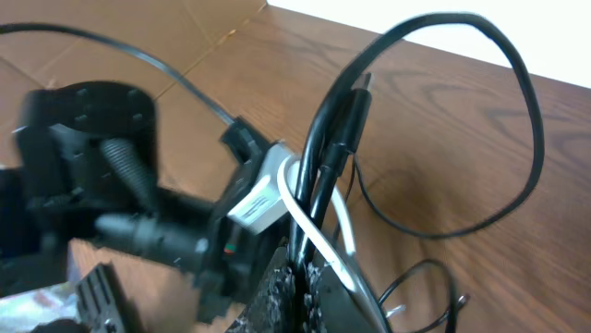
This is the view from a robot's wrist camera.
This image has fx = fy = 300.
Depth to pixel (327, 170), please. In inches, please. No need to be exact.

4in

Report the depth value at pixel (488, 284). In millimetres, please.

355mm

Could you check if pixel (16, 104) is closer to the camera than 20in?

no

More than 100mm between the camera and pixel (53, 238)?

yes

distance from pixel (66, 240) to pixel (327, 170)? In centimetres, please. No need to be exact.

20cm

